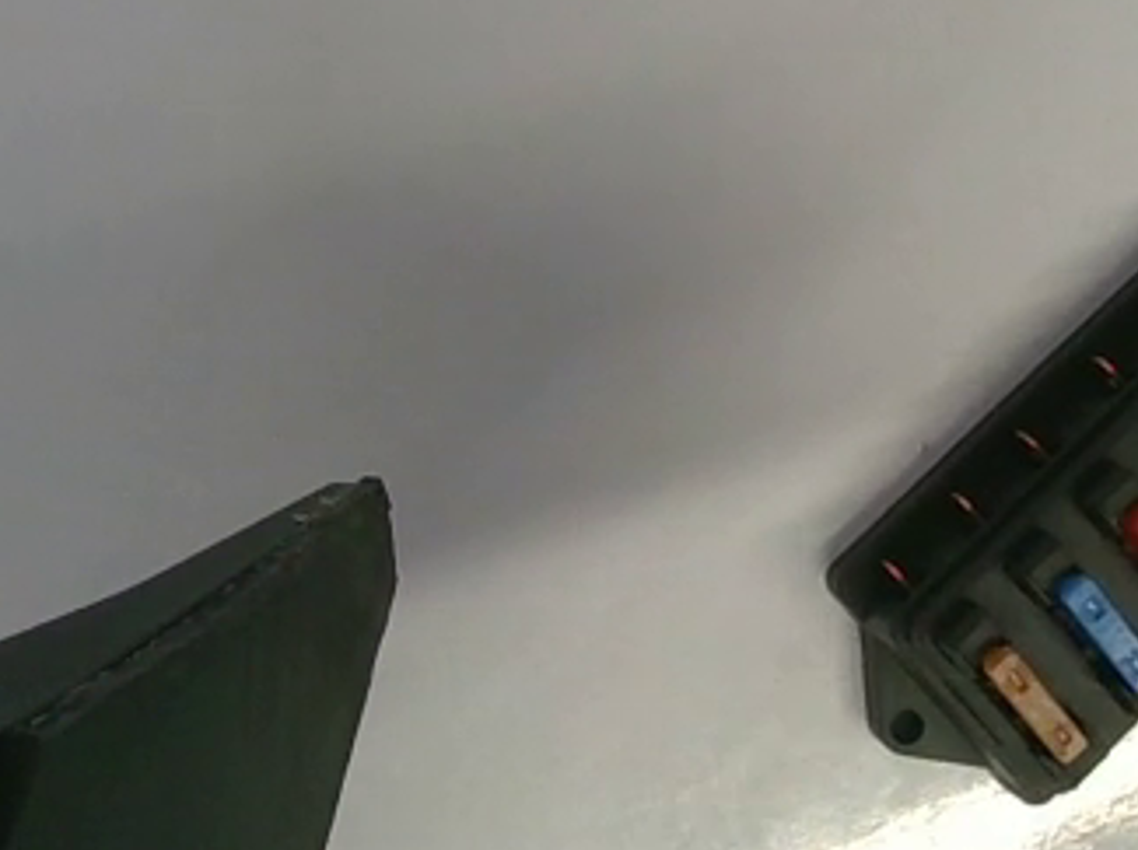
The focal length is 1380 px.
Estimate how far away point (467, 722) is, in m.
0.217
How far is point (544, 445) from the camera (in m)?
0.220
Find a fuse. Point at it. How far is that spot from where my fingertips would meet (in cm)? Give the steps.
Where the fingertips would meet: at (717, 499), depth ≈ 15.0 cm
Fuse: at (1010, 676), depth ≈ 19.7 cm
Forward = object depth - fingertip depth = 19.7 - 15.0 = 4.7 cm
Right of the fingertips ≈ 4.0 cm
Down from the fingertips ≈ 3.1 cm
Straight-line distance = √(forward² + right² + down²) = √(4.7² + 4.0² + 3.1²) = 6.9 cm
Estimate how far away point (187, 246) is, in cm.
20.9
